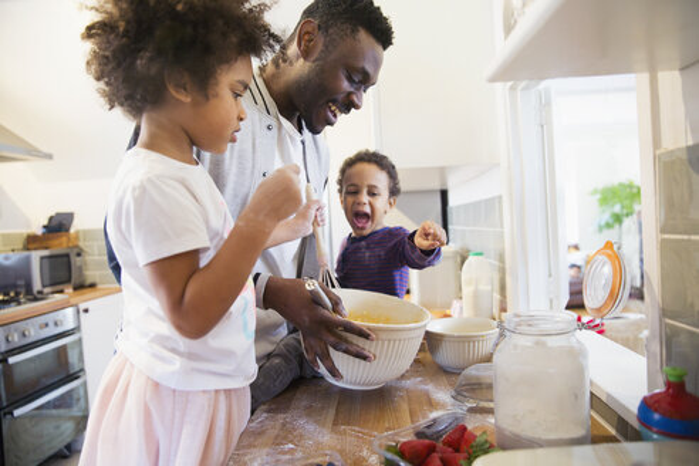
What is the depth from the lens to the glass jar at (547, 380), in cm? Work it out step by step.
Opposite edges: (541, 310), (541, 447)
True size across the view ≈ 16.0 cm
Apparent size = 447 - 310 = 137 px
Focal length ≈ 470 px
Depth = focal length · true size / apparent size = 470 · 16.0 / 137 = 54.9 cm
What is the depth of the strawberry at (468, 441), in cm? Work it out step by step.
Opposite edges: (473, 431), (460, 452)
True size across the view ≈ 2.9 cm
Apparent size = √((473 - 460)² + (452 - 431)²) = 25 px
Depth = focal length · true size / apparent size = 470 · 2.9 / 25 = 54.5 cm
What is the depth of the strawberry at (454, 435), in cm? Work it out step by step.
Opposite edges: (462, 424), (451, 448)
True size across the view ≈ 3.3 cm
Apparent size = √((462 - 451)² + (448 - 424)²) = 26 px
Depth = focal length · true size / apparent size = 470 · 3.3 / 26 = 59.7 cm
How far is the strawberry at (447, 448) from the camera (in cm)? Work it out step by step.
Opposite edges: (436, 447), (455, 452)
True size across the view ≈ 2.2 cm
Apparent size = √((455 - 436)² + (452 - 447)²) = 20 px
Depth = focal length · true size / apparent size = 470 · 2.2 / 20 = 51.7 cm
